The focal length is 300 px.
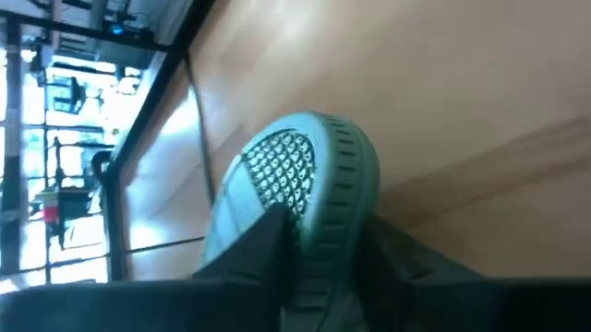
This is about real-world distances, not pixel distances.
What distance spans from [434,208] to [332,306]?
0.205 feet

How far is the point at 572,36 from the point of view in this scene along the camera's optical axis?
0.09m

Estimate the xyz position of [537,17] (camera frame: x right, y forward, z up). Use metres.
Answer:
(0.078, 0.096, 0.048)

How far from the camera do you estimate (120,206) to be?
25.13 inches

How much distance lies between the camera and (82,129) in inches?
154.24

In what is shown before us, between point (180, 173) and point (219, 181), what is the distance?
98 millimetres

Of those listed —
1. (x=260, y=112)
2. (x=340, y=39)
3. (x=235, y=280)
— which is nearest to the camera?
(x=235, y=280)

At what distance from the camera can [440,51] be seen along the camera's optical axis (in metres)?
0.12

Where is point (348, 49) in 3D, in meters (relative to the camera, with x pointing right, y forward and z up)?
(0.028, 0.157, 0.061)

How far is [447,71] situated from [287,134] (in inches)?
2.68

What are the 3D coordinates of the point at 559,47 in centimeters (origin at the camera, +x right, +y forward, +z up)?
(8.2, 9.3, 3.7)

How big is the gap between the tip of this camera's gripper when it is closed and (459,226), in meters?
0.05

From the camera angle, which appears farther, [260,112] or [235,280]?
[260,112]

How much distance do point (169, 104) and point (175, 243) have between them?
0.568 ft

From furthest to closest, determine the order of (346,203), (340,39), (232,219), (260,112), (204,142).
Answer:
(204,142), (260,112), (340,39), (232,219), (346,203)

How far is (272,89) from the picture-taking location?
0.685 ft

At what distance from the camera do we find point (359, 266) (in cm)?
9.0

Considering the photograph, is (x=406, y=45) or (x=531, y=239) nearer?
(x=531, y=239)

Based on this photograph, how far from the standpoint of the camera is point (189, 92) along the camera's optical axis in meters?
0.33

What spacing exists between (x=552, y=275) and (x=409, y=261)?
0.06m

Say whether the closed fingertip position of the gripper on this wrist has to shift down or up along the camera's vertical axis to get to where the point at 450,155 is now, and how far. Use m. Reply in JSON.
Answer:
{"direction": "up", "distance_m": 0.022}

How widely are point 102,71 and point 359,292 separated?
4460 millimetres

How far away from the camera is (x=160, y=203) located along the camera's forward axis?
408 millimetres

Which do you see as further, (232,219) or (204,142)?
(204,142)

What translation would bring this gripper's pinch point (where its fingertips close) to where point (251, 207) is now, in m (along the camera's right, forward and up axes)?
(-0.028, 0.010, 0.002)

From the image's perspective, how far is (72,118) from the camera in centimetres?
383.1

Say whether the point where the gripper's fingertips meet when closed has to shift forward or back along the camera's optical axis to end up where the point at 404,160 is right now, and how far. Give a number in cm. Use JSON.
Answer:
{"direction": "forward", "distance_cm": 2.4}
